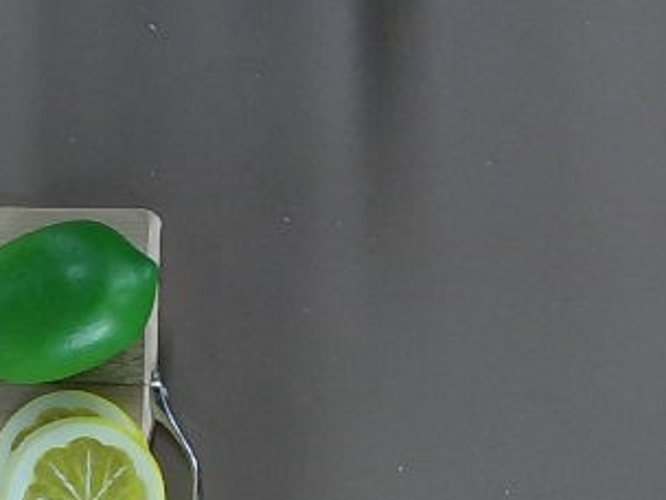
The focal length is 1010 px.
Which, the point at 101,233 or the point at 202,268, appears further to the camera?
the point at 202,268

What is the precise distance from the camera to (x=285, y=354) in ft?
1.242

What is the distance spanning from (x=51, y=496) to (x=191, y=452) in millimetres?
54

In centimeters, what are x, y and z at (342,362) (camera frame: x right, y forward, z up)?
(0.4, 37.8, -4.2)

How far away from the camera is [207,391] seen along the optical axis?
378 millimetres

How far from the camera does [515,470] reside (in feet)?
1.219

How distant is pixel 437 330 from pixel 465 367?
1.7 cm

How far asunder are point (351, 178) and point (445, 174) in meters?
0.035

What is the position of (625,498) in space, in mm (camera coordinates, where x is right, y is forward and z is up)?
(105, 369, -90)

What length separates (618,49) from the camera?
387mm

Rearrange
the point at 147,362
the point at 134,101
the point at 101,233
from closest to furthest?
the point at 101,233
the point at 147,362
the point at 134,101

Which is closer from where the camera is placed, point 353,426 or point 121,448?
point 121,448

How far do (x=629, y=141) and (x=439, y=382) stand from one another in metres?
0.113

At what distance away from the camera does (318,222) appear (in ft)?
1.258

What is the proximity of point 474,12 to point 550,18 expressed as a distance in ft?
0.093

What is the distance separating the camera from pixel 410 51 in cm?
38.9

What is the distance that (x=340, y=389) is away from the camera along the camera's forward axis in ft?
1.236

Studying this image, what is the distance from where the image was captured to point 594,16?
15.29 inches

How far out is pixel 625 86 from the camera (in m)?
0.385

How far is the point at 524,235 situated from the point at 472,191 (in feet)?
0.083

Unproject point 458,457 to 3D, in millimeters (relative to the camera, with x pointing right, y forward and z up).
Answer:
(46, 373, -76)

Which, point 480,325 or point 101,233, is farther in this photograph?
point 480,325

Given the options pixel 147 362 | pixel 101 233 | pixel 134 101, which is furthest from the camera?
pixel 134 101
